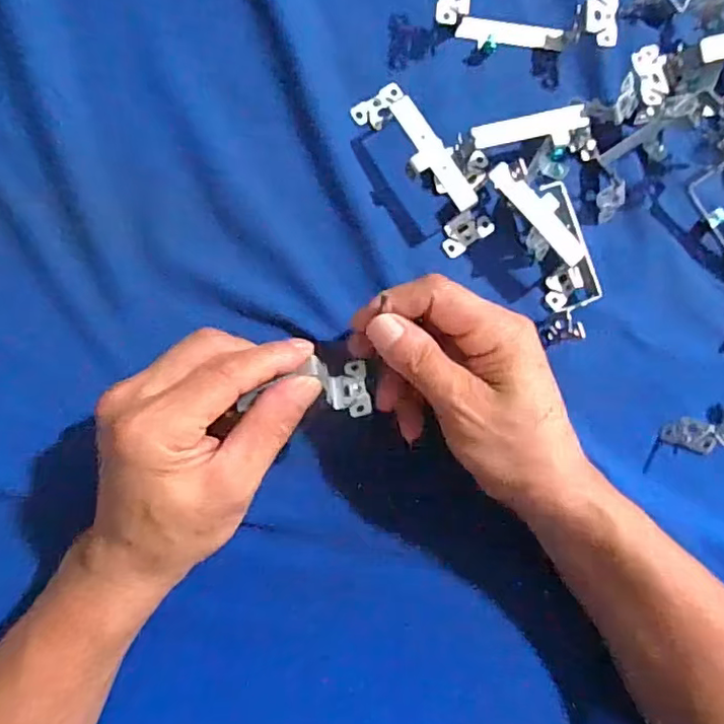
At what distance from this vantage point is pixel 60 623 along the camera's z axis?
0.851ft

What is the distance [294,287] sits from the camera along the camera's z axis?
0.340 m

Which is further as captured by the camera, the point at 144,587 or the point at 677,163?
the point at 677,163

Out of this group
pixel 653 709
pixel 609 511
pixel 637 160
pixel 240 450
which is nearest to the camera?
pixel 240 450

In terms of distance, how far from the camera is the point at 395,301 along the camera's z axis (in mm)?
285

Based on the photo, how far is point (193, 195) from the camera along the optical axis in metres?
0.333

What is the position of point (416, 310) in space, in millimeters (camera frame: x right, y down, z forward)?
(26, -25, 284)

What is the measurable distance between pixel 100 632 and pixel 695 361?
365 millimetres

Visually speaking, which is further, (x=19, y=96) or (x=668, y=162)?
(x=668, y=162)

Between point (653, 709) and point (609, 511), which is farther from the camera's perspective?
point (653, 709)

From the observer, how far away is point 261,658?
343 millimetres

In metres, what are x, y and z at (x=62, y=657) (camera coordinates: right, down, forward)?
(-0.129, 0.127, 0.254)

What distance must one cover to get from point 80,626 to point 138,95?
10.67 inches

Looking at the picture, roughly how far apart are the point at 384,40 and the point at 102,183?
183 millimetres

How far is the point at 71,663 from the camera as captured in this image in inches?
10.10

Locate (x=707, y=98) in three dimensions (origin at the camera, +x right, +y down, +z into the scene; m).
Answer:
(0.203, -0.155, 0.348)

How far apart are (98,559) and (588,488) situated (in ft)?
0.761

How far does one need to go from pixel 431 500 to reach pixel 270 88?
0.255 m

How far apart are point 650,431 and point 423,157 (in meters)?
0.215

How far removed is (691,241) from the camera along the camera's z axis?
0.370 m

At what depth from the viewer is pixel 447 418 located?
0.281 metres

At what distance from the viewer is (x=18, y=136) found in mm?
318

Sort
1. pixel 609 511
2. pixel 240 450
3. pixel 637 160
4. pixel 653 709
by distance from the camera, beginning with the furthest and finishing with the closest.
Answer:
pixel 637 160, pixel 653 709, pixel 609 511, pixel 240 450
